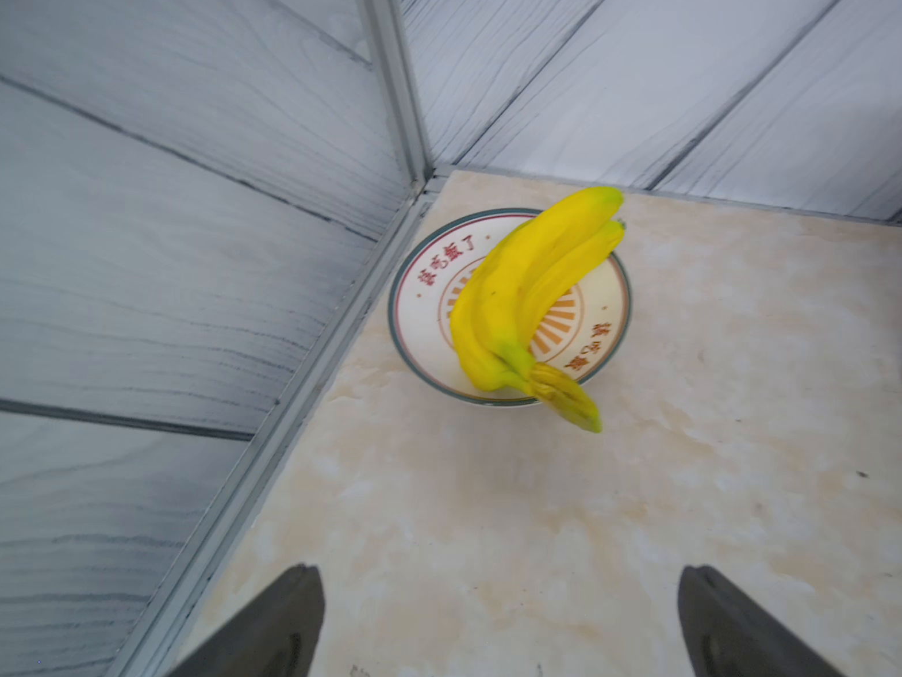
### left or right of the gripper, the plate at [409, 292]?
a: left b: right
a

### Determine the axial distance between the fingertips and the plate at [409, 292].
a: 12.4 cm b: 26.1 cm
b

